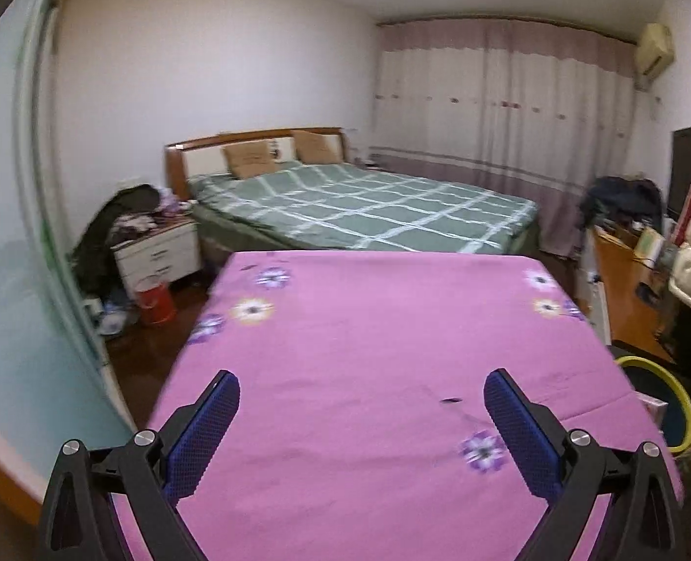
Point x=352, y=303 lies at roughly 17.7 inches from the camera.
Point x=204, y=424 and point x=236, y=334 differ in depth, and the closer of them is point x=204, y=424.
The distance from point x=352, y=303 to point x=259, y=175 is 79.5 inches.
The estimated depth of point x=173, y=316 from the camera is 66.3 inches.
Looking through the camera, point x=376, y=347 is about 14.3 inches away.
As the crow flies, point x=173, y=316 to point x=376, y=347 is 68.7 inches.
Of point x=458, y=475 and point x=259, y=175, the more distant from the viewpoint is point x=259, y=175.
